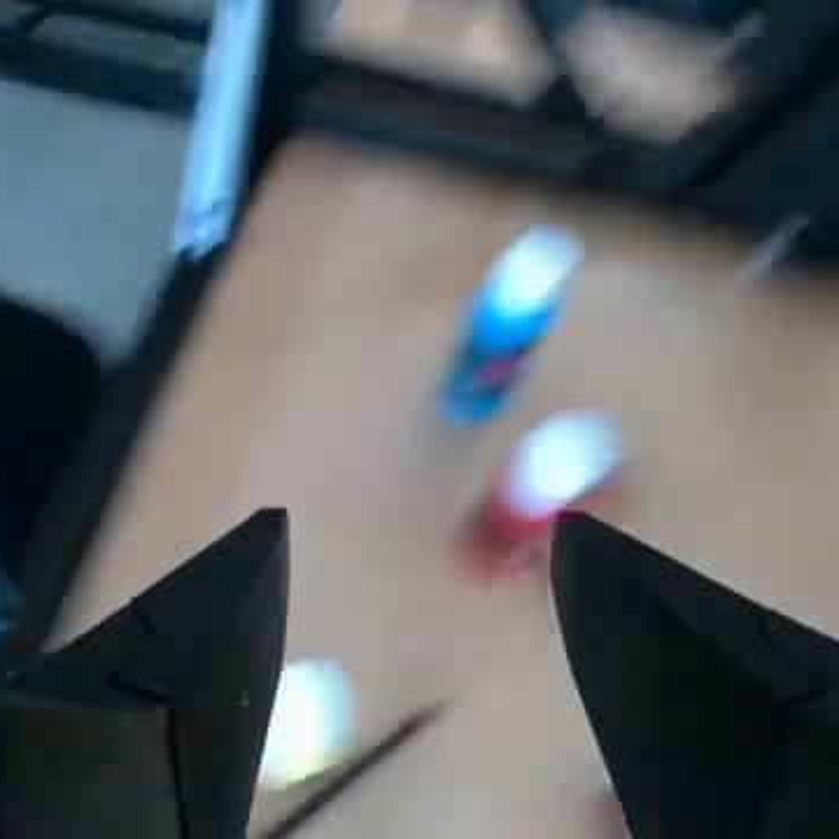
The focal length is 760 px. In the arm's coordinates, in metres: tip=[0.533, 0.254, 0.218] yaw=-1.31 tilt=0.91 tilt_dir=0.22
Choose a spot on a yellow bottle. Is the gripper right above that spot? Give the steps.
Yellow bottle: pixel (294, 714)
Spot straight below the gripper: (350, 756)
Offset right in the picture ≈ -0.021 m
Offset up in the picture ≈ -0.002 m
Picture right, in the arm's axes = (cos(yaw), sin(yaw)) = (cos(-1.31), sin(-1.31)) = (0.258, -0.966)
Picture up, in the arm's axes = (-sin(yaw), cos(yaw)) = (0.966, 0.258)
Move = offset right * picture right + offset up * picture up = -0.021 * (0.258, -0.966) + (-0.002) * (0.966, 0.258) = (-0.007, 0.020) m
New position = tip + move = (0.533, 0.254) + (-0.007, 0.020) = (0.526, 0.274) m
Distance to move = sqrt((-0.007)^2 + 0.020^2) = 0.021 m
Lined up (within 0.02 m)? 0.021 >= 0.02, so no
